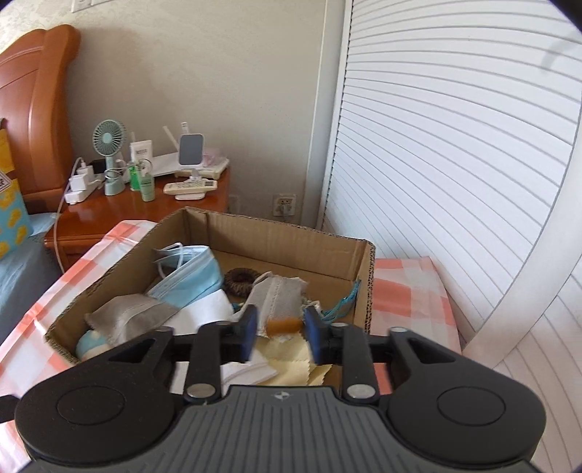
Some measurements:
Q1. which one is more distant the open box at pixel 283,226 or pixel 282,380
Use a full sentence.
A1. When the open box at pixel 283,226 and pixel 282,380 are compared by camera distance, the farther is the open box at pixel 283,226.

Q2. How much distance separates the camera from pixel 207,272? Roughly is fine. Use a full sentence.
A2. From the viewpoint of this photo, pixel 207,272 is 28 cm away.

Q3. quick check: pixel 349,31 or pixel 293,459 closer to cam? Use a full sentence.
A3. In the comparison between pixel 349,31 and pixel 293,459, the closer to the camera is pixel 293,459.

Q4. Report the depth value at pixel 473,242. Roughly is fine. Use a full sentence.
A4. Relative to the camera, pixel 473,242 sits at a depth of 30 cm.

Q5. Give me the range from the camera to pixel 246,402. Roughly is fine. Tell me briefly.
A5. The camera sees pixel 246,402 at a depth of 5 cm.

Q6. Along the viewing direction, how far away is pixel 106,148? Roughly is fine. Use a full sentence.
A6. The distance from the camera to pixel 106,148 comes out to 59 cm.

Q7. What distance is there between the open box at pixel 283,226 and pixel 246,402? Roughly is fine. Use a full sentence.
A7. The actual distance between the open box at pixel 283,226 and pixel 246,402 is close to 27 cm.

